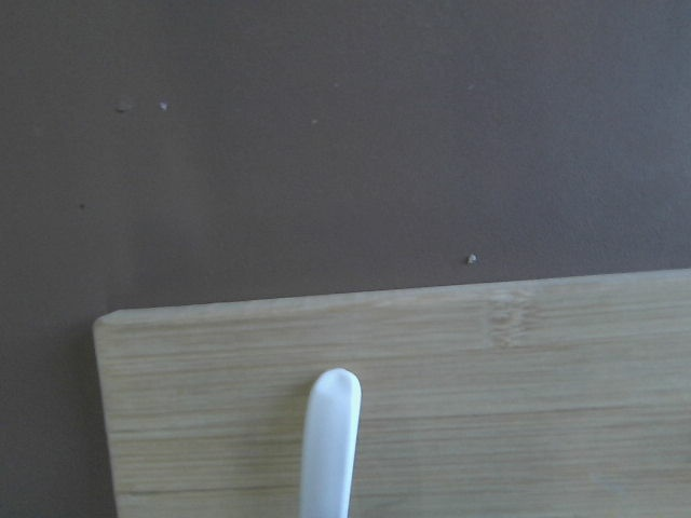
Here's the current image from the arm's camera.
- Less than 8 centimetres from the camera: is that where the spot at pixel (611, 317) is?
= Nope.
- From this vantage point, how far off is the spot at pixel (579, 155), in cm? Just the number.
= 17.5
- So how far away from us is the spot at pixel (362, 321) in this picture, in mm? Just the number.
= 168
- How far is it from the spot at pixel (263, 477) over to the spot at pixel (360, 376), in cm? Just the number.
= 5.0
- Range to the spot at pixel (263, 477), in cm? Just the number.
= 17.5
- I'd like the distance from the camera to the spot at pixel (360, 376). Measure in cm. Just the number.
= 17.0
